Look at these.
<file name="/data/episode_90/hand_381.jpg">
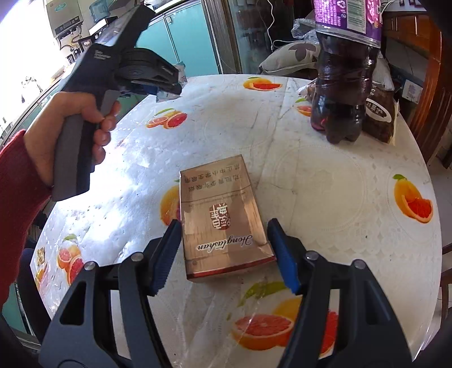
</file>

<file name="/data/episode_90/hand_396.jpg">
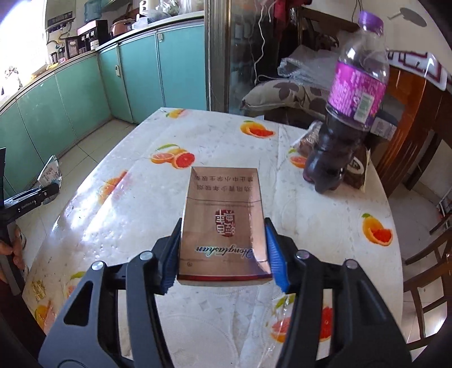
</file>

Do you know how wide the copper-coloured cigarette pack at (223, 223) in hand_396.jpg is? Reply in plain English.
It's about 5.3 centimeters across.
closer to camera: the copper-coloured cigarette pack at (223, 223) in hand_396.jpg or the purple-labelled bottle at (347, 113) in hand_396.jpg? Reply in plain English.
the copper-coloured cigarette pack
